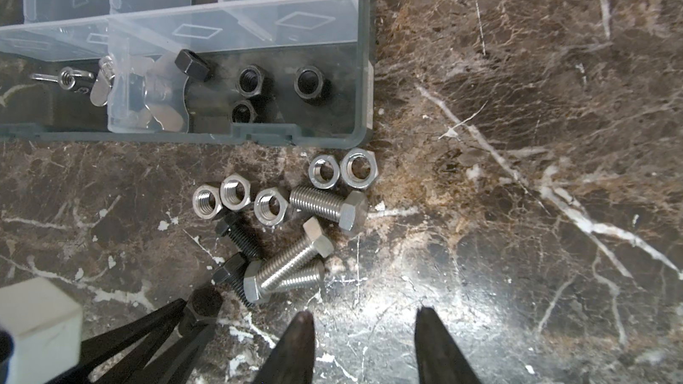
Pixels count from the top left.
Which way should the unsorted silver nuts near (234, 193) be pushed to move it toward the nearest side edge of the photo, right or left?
Left.
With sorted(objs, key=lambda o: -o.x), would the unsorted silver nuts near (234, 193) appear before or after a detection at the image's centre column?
After.
